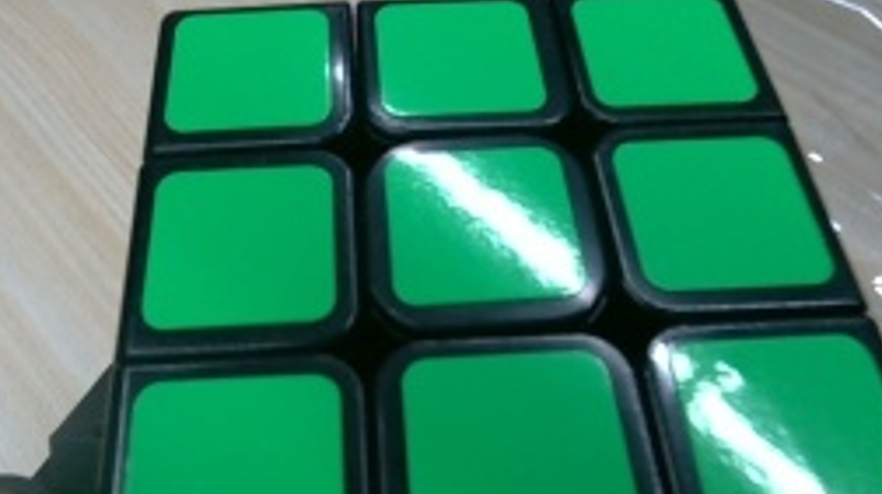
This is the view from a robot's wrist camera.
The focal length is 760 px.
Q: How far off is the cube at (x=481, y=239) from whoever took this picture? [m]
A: Depth: 0.07 m.
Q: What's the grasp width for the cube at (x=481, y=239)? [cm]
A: My estimate is 2 cm.
